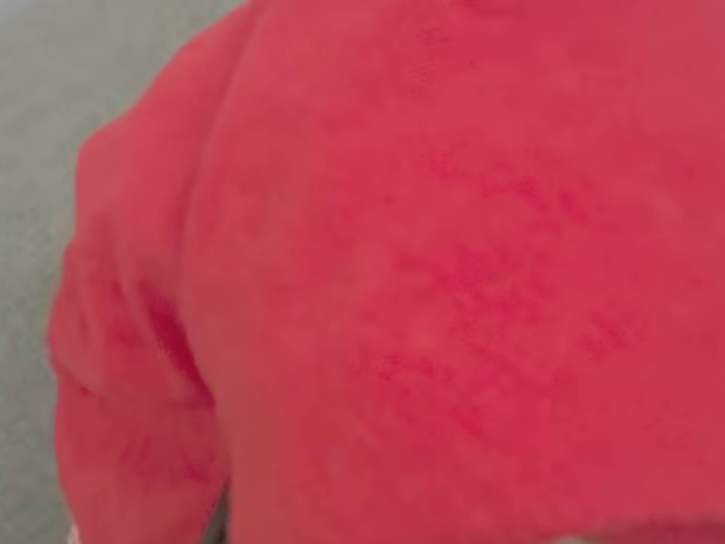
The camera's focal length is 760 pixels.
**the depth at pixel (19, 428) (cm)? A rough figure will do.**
23 cm

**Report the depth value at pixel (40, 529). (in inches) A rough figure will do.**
9 in

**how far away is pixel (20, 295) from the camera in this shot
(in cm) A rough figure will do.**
25 cm

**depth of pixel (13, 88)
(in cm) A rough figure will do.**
30 cm

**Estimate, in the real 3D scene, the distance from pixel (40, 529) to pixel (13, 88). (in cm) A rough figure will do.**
17 cm

